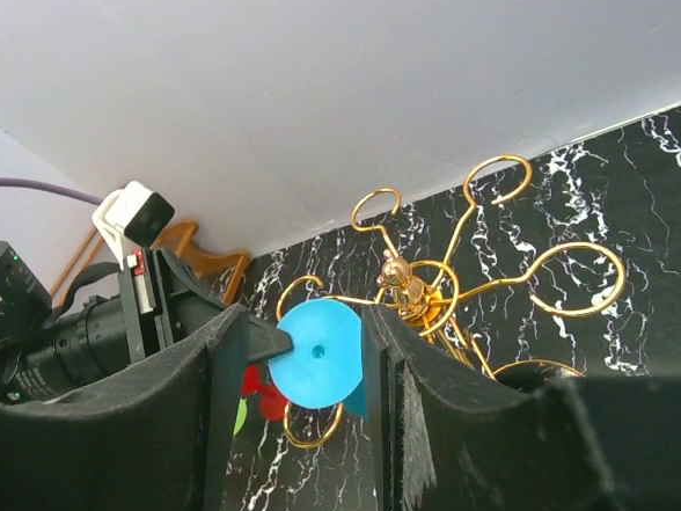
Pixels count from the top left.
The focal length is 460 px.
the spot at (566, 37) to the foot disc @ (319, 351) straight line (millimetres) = 574
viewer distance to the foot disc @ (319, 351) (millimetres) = 321
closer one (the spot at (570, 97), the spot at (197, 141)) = spot at (570, 97)
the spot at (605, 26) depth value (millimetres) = 607
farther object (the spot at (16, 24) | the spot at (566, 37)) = spot at (16, 24)
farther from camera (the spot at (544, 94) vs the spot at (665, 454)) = spot at (544, 94)
